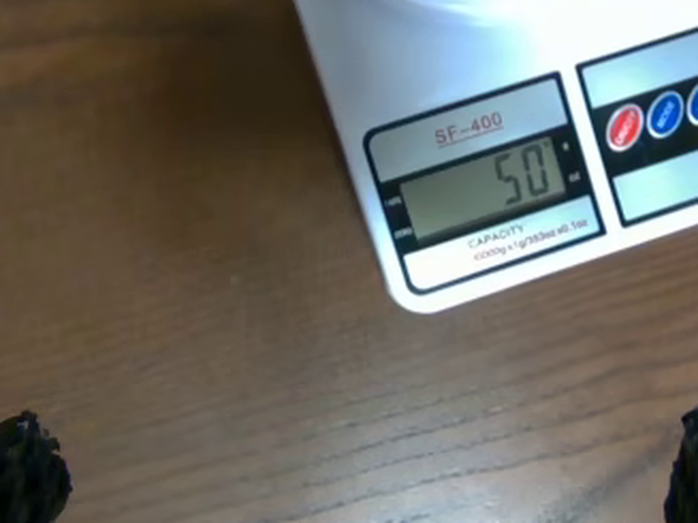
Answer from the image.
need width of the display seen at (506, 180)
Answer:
1.9 centimeters.
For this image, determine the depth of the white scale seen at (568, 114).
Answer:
22.4 centimeters.
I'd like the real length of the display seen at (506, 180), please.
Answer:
5.1 centimeters.
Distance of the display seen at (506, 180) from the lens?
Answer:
22.3 centimeters.
